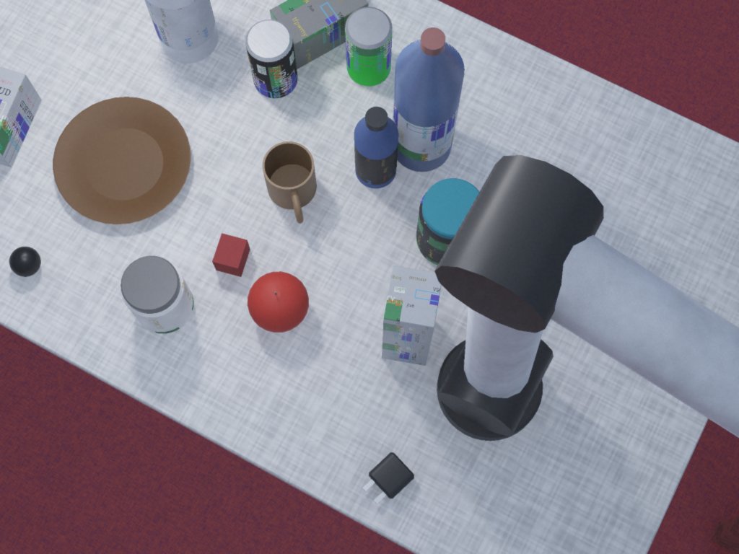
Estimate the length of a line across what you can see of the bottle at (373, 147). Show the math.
Real size: about 5.7 cm
Endpoints: (354, 147), (397, 147)
Size in the image = 397 - 354 = 43 px
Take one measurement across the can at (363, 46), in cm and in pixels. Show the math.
Real size: about 6.4 cm
Endpoints: (346, 46), (391, 46)
Size in the image = 391 - 346 = 45 px
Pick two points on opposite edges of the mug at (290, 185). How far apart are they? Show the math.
Real size: about 9.8 cm
Endpoints: (285, 141), (293, 210)
Size in the image = sqrt((293 - 285)^2 + (210 - 141)^2) = 69 px
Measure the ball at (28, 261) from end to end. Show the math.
Real size: about 4.1 cm
Endpoints: (9, 261), (40, 261)
Size in the image = 40 - 9 = 31 px
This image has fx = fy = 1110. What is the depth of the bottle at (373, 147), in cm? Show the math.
Distance = focal length * real size / size in the image = 1110 * 5.7 / 43 = 147.1 cm
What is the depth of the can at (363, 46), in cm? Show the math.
Distance = focal length * real size / size in the image = 1110 * 6.4 / 45 = 157.9 cm
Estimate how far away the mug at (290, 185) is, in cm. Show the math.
Distance = focal length * real size / size in the image = 1110 * 9.8 / 69 = 157.7 cm
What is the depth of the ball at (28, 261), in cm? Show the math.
Distance = focal length * real size / size in the image = 1110 * 4.1 / 31 = 146.8 cm
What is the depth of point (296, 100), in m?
1.65
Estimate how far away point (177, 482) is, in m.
2.32
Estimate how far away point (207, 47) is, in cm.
164.8
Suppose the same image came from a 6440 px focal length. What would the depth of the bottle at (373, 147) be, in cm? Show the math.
Distance = focal length * real size / size in the image = 6440 * 5.7 / 43 = 853.7 cm
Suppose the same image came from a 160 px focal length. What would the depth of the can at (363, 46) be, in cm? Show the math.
Distance = focal length * real size / size in the image = 160 * 6.4 / 45 = 22.8 cm
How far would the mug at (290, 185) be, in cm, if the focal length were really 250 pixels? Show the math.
Distance = focal length * real size / size in the image = 250 * 9.8 / 69 = 35.5 cm
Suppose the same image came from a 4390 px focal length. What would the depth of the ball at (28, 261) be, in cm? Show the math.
Distance = focal length * real size / size in the image = 4390 * 4.1 / 31 = 580.6 cm
